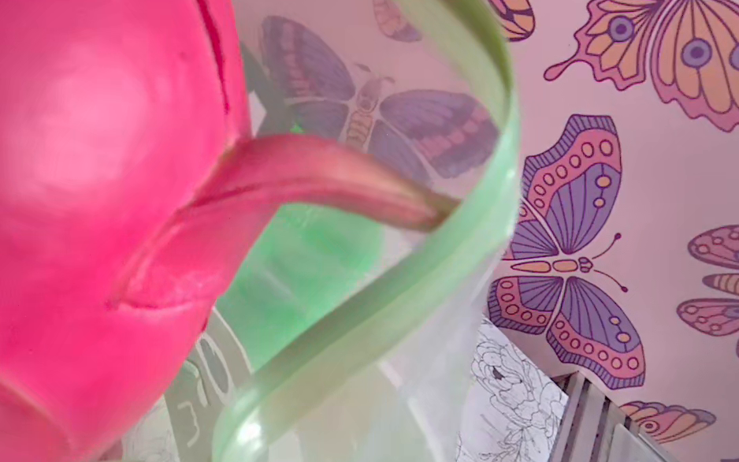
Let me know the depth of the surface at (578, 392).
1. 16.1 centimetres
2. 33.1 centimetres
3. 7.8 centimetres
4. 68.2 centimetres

4

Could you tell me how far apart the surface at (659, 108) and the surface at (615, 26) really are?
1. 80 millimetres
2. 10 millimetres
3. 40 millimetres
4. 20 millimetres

1

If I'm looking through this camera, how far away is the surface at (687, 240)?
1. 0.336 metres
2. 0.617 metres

2

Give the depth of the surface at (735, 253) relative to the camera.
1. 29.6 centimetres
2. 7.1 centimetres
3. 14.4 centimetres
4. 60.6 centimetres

4

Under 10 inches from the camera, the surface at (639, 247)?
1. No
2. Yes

1

